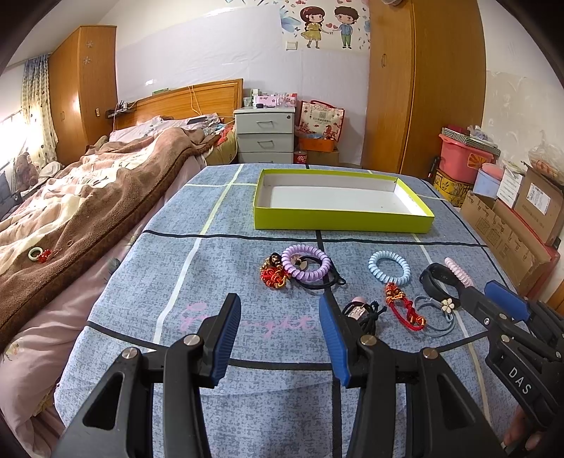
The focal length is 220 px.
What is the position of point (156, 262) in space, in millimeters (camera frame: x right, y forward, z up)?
(-149, 234, -24)

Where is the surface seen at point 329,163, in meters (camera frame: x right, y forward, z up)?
(0.407, 1.639, 0.637)

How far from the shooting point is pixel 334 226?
0.285m

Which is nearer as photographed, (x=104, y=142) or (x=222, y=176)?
(x=222, y=176)

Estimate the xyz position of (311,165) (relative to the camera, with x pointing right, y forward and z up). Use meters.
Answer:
(0.079, 0.493, 0.184)

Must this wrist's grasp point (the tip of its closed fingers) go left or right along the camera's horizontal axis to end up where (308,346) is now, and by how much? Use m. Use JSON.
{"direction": "right", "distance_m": 0.025}

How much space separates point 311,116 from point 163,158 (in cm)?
121.2

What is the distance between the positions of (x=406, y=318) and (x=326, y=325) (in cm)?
13.2

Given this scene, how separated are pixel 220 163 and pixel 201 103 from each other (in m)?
0.841

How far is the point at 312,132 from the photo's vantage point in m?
1.539

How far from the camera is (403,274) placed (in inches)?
8.95

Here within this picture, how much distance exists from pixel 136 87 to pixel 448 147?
8.651ft

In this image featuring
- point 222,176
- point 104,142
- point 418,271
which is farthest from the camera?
point 104,142

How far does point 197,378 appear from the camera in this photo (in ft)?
0.199

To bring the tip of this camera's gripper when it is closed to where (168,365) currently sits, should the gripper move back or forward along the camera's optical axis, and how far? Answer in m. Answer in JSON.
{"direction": "back", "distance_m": 0.072}

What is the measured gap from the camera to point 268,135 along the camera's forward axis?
1.307 metres

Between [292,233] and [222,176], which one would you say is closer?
[292,233]

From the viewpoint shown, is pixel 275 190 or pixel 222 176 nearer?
pixel 275 190

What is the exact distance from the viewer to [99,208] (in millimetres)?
476

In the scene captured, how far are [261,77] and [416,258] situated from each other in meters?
1.844

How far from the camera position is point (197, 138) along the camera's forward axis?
117.3 centimetres

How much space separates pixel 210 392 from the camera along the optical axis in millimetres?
128

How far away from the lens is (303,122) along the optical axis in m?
1.500

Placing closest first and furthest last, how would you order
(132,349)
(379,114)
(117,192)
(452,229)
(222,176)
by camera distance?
1. (132,349)
2. (452,229)
3. (222,176)
4. (117,192)
5. (379,114)

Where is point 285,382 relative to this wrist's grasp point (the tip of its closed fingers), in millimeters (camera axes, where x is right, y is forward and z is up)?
(6, 7, -69)

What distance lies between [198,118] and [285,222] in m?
1.579

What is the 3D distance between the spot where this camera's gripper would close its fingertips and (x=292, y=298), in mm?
78
